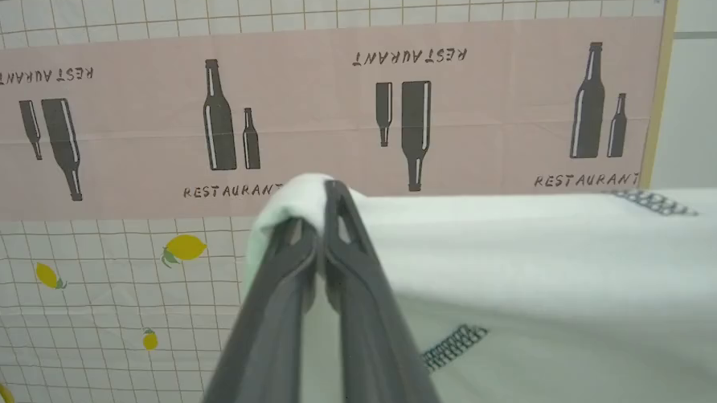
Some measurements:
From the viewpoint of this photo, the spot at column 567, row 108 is 67.2 cm away.
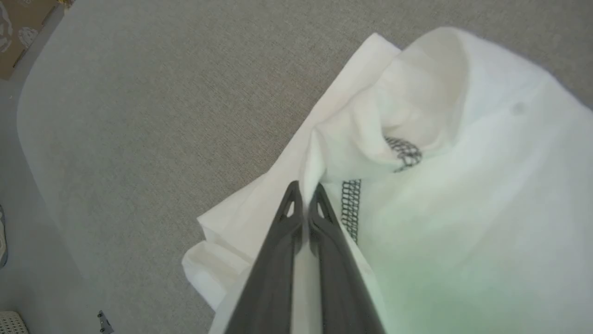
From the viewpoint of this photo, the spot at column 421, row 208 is 13.9 cm away.
